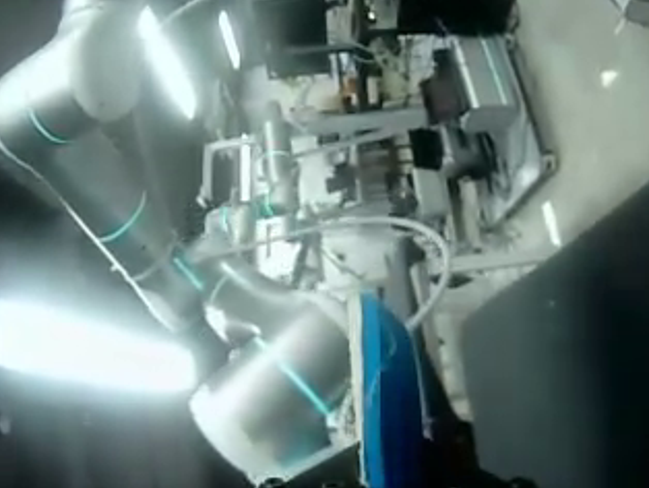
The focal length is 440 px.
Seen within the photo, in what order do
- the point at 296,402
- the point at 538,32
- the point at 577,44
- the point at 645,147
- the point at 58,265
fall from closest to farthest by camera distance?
the point at 296,402 < the point at 645,147 < the point at 577,44 < the point at 538,32 < the point at 58,265

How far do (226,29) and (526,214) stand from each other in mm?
6138

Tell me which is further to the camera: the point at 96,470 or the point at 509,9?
the point at 96,470

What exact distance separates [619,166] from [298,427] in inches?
51.40

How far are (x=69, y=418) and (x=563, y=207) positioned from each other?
10.870 feet

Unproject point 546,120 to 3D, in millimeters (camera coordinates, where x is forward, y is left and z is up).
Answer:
(1601, -899, 535)

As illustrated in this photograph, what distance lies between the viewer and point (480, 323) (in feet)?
1.757

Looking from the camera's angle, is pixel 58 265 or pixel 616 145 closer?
pixel 616 145

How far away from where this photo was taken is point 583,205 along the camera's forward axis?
140.2 cm

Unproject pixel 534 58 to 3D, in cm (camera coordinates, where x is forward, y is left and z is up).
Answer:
(160.1, -85.9, 82.0)

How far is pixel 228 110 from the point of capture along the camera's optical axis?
22.187 feet

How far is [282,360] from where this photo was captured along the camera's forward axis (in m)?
0.356

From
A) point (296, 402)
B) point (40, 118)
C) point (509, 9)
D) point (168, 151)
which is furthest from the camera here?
point (168, 151)

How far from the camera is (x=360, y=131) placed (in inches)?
83.81

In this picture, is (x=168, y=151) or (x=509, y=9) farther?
(x=168, y=151)

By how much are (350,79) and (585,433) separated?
7.517 feet

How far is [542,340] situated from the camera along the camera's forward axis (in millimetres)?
341

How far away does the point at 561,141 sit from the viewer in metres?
1.510

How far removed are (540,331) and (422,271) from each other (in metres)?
0.937

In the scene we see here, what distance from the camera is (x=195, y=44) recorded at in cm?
563.0

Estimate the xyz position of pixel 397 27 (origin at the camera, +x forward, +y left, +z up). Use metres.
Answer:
(1.887, -0.312, 1.037)

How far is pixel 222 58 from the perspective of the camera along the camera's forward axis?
6.471 m

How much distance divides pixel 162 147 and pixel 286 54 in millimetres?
3657
